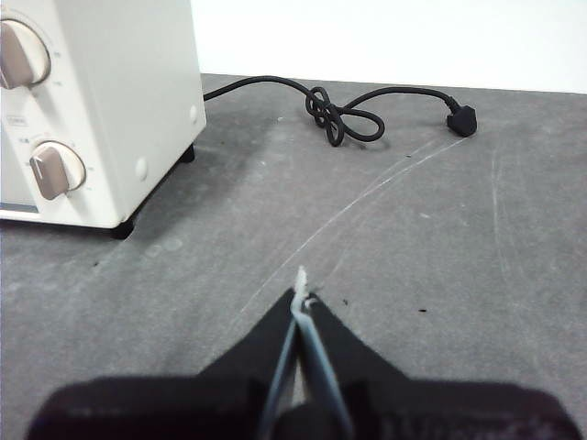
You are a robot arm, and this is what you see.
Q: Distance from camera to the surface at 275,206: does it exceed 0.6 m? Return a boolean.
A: false
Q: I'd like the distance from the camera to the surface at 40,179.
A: Somewhere near 0.269 m.
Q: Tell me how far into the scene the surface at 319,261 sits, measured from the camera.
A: Around 0.326 m.
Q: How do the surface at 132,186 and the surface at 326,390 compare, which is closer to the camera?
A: The closer one is the surface at 326,390.
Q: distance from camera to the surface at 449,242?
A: Roughly 0.347 m.
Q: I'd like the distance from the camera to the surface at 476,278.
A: Roughly 0.311 m.
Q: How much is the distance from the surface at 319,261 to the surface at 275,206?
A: Around 0.088 m, point to point.
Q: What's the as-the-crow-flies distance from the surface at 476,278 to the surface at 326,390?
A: They're about 0.260 m apart.
